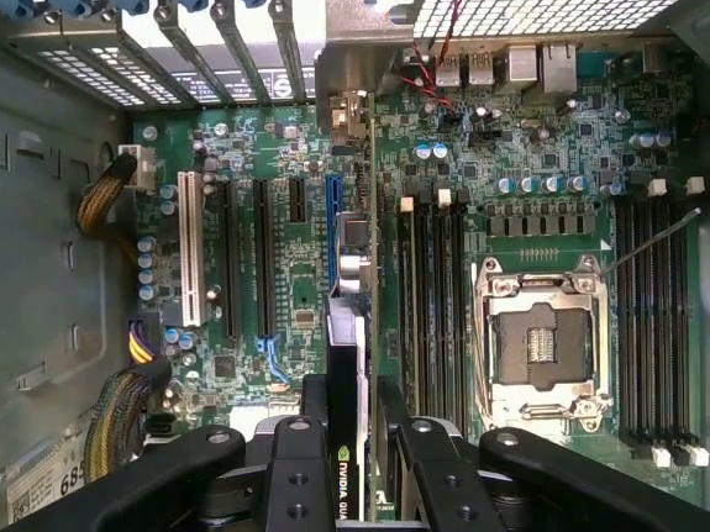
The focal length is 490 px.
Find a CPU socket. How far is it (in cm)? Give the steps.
Position in the image: (541, 325)
Opposite edges: (479, 351), (608, 347)
Span in pixels = √((608 - 479)² + (351 - 347)²) = 129 px
Real span ≈ 7.4 cm
Depth = focal length · real span / span in pixels = 490 · 7.4 / 129 = 28.1 cm
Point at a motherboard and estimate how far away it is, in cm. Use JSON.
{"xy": [510, 199], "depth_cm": 27.6}
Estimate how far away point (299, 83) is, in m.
0.24
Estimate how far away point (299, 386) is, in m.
0.28
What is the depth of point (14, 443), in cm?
18.4
